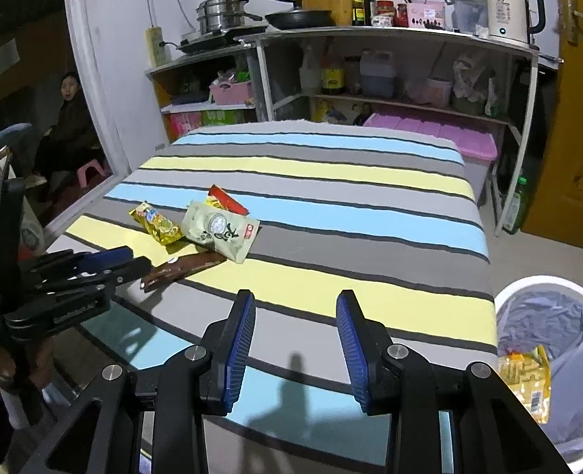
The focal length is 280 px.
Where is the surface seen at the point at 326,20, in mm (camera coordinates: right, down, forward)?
(147, -909, 932)

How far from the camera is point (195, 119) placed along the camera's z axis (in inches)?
53.89

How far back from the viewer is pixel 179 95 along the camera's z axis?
1.35 m

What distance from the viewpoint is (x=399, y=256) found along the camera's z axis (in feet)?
0.83

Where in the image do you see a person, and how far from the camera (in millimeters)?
(66,121), 1408 millimeters

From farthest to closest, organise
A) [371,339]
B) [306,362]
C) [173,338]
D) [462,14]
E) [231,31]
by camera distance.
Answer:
[231,31]
[462,14]
[173,338]
[306,362]
[371,339]

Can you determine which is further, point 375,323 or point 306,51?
point 306,51

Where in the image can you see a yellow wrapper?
(526,379)

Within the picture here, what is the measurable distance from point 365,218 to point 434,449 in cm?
27.2

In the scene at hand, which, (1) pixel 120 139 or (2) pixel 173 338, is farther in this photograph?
(1) pixel 120 139

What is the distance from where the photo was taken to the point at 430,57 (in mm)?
985

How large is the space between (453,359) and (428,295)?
63 mm

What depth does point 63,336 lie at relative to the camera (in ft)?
0.70

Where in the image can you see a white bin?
[572,356]

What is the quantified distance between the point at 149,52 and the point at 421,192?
1521mm

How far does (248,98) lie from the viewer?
1079 mm

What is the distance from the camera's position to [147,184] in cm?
44.3

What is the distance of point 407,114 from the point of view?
1083mm

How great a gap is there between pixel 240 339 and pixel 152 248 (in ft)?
0.86

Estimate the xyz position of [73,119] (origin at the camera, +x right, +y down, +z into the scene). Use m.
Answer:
(-1.567, -0.825, 1.445)

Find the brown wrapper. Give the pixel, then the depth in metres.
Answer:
(185, 269), 0.267 metres
